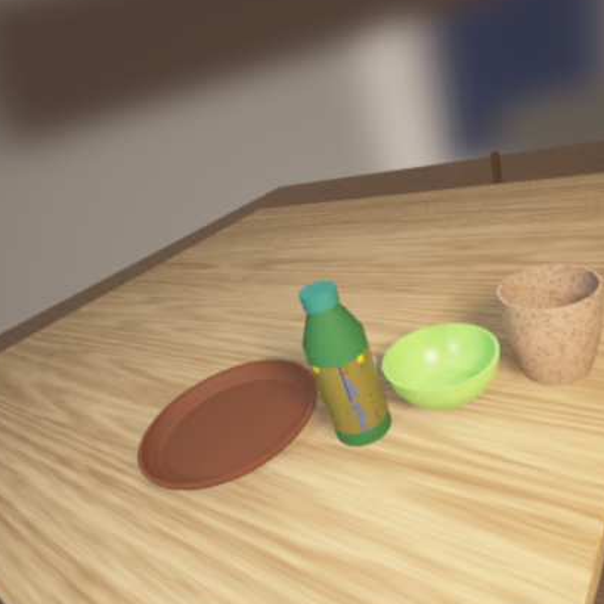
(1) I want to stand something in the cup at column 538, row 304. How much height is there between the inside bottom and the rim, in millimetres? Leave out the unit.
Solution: 76
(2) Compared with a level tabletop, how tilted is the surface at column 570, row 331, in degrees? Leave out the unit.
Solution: 87
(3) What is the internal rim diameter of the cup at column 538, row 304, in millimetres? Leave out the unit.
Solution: 76
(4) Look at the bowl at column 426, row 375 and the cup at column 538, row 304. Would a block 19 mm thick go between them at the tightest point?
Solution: No.
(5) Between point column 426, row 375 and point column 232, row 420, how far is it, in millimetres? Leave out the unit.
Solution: 203
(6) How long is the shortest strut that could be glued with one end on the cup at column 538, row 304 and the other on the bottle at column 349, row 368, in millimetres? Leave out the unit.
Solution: 116
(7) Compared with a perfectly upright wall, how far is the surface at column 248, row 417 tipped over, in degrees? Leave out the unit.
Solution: 90
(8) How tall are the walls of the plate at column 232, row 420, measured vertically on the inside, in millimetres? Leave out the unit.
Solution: 14
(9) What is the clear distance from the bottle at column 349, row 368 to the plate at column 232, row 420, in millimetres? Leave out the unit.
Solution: 21
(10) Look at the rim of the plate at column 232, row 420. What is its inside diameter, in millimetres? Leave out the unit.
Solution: 178
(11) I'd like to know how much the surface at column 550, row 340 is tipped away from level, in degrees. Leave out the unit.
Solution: 86
